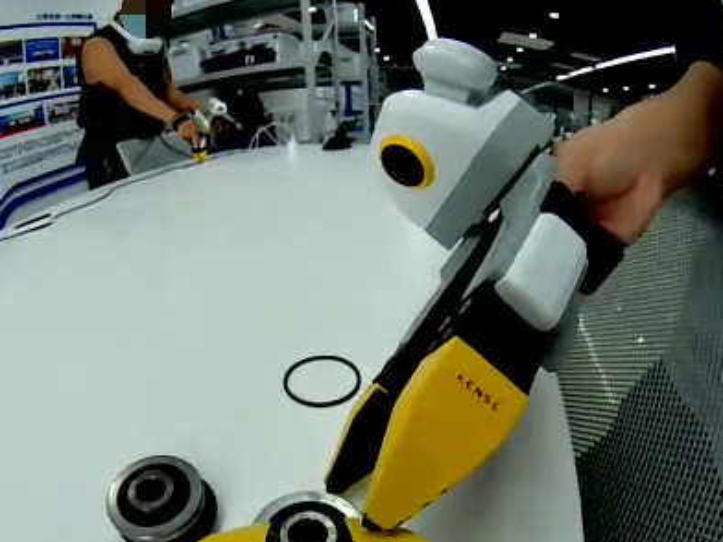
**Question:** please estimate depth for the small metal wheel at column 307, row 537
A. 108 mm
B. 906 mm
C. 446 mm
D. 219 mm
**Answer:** A

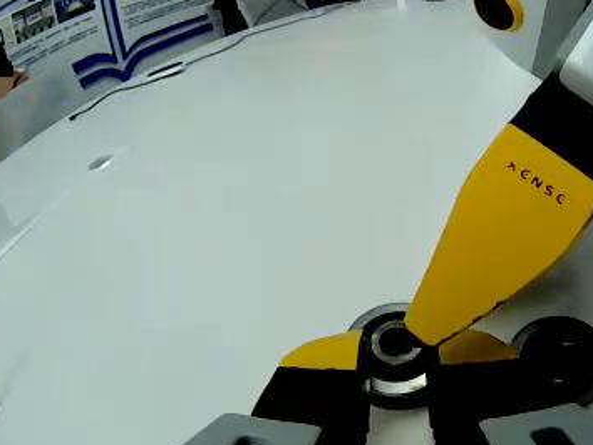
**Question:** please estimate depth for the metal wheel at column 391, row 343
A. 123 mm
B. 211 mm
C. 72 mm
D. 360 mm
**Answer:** A

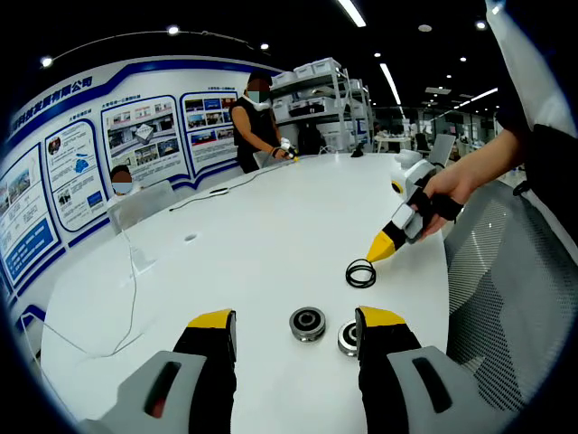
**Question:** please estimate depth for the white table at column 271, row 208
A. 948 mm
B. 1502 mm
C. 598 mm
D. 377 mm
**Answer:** C

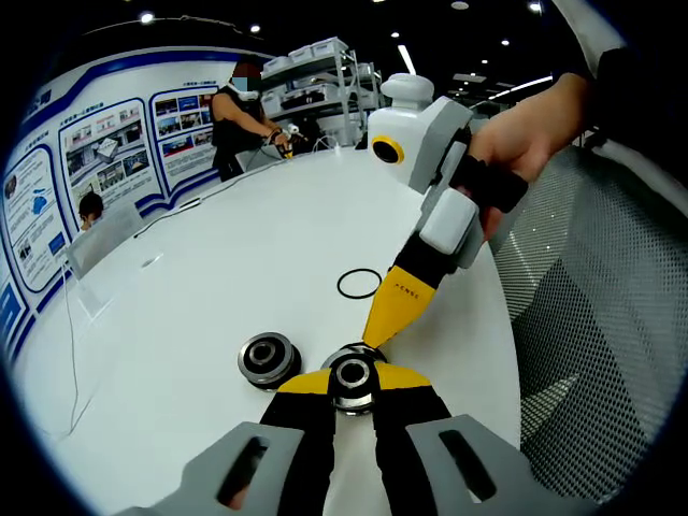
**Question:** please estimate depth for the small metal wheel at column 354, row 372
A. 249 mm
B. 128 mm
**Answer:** B

